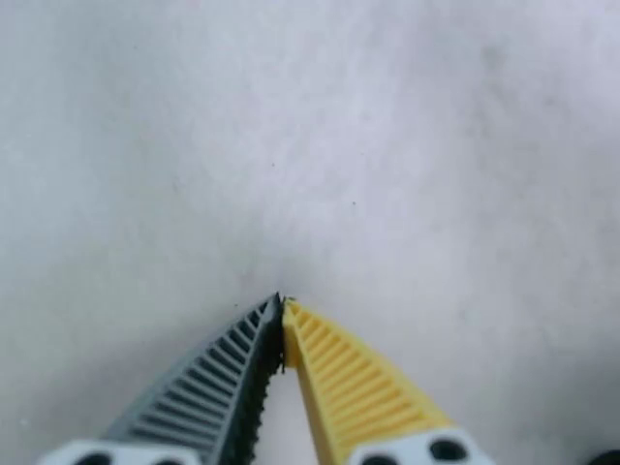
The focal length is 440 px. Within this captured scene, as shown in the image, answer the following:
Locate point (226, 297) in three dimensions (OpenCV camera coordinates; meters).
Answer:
(-0.028, 0.021, 0.145)

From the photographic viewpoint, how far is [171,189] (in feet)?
0.503

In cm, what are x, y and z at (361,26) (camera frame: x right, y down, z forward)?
(1.9, -7.8, 16.4)

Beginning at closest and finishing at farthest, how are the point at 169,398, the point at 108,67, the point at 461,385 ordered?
the point at 169,398, the point at 461,385, the point at 108,67

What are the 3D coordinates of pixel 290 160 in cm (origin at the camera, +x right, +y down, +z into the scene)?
(-0.7, -2.6, 15.4)

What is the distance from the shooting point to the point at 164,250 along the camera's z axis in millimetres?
149

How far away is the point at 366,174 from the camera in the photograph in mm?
152

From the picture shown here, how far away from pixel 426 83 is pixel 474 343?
92 mm

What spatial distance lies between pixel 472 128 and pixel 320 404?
11.2 cm

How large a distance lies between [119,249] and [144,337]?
31mm

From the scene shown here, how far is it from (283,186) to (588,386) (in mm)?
117

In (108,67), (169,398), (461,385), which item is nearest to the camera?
(169,398)

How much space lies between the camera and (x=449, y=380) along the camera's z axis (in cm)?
13.8

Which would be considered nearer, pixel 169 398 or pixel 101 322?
pixel 169 398

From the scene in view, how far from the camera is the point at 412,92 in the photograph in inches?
6.23

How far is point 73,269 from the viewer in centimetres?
14.9

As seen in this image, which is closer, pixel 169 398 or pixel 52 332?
pixel 169 398

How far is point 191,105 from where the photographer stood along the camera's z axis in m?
0.159

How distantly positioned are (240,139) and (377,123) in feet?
0.161

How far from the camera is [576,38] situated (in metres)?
0.161

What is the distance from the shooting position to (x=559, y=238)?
146 millimetres

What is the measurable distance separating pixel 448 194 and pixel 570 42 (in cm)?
7.5
